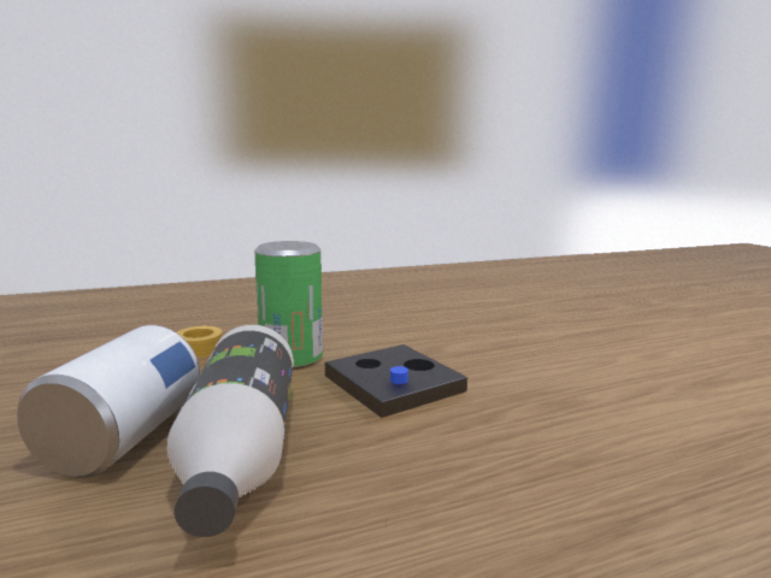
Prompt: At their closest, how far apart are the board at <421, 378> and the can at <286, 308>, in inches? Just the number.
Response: 1.0

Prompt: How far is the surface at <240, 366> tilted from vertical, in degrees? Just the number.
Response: 84

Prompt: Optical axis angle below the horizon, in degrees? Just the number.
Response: 14

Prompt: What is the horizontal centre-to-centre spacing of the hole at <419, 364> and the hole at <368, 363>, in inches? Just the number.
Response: 1.9

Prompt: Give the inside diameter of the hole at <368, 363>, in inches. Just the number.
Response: 1.0

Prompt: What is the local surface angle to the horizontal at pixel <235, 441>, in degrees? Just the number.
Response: 41

